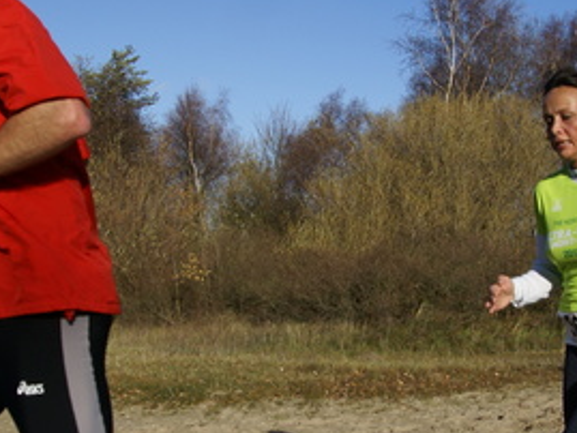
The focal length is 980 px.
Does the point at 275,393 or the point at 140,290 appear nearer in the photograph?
the point at 275,393

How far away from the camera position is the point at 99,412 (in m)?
3.06

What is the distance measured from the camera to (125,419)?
33.8 feet

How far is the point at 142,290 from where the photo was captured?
2613 centimetres

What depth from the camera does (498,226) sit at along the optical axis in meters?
25.8

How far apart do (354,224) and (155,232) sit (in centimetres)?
539

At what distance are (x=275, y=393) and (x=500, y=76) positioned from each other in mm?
25265

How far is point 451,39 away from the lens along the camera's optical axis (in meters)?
34.5

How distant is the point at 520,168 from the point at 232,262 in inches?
321

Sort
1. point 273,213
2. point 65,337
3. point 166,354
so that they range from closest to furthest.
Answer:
point 65,337
point 166,354
point 273,213

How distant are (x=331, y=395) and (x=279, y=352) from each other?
6.42 metres

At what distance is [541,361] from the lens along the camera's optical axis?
1563 cm

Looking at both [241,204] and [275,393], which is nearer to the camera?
[275,393]

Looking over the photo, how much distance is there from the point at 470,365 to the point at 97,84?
29.0 m

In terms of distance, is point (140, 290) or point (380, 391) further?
point (140, 290)

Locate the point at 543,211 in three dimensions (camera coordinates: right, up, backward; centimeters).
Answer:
(113, 2, -433)

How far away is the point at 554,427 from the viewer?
26.8 feet

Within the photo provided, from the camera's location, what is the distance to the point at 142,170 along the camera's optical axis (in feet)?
89.3

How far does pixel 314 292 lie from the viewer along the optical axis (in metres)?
22.4

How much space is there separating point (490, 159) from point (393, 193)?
2.75 meters

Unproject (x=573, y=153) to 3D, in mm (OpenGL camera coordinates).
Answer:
(1212, 266, -4157)

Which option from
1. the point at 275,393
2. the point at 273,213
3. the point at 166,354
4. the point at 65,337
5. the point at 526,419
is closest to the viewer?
the point at 65,337

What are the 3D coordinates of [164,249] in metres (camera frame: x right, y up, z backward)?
(-3.34, -0.91, -26.29)
